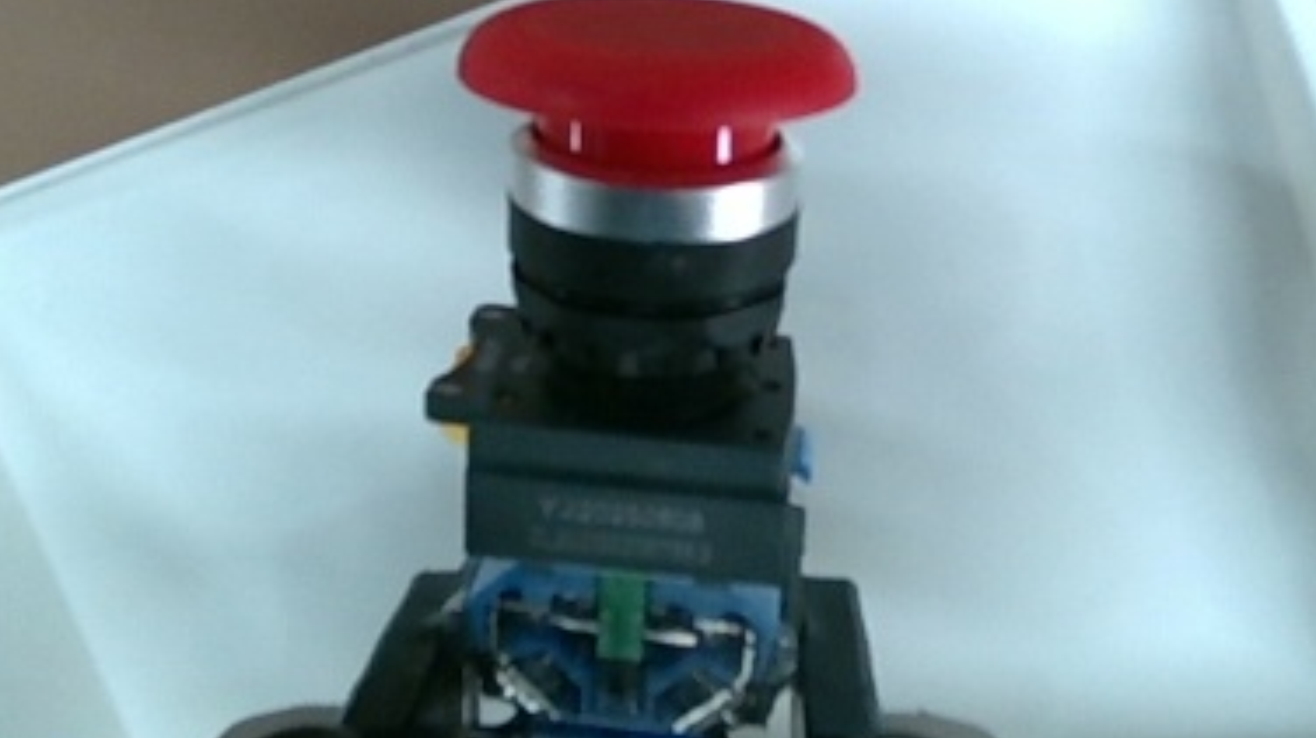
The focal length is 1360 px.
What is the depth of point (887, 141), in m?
0.23
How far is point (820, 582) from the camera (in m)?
0.15
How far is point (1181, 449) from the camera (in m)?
0.24
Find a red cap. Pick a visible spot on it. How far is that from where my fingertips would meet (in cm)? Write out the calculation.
Where the fingertips would meet: at (640, 662), depth ~ 16.4 cm
Red cap: at (656, 92), depth ~ 12.5 cm
Forward = object depth - fingertip depth = 12.5 - 16.4 = -3.9 cm
Right of the fingertips ~ 0.4 cm
Down from the fingertips ~ -6.7 cm
Distance = sqrt(forward**2 + right**2 + down**2) = sqrt((-3.9)**2 + 0.4**2 + (-6.7)**2) = 7.8 cm
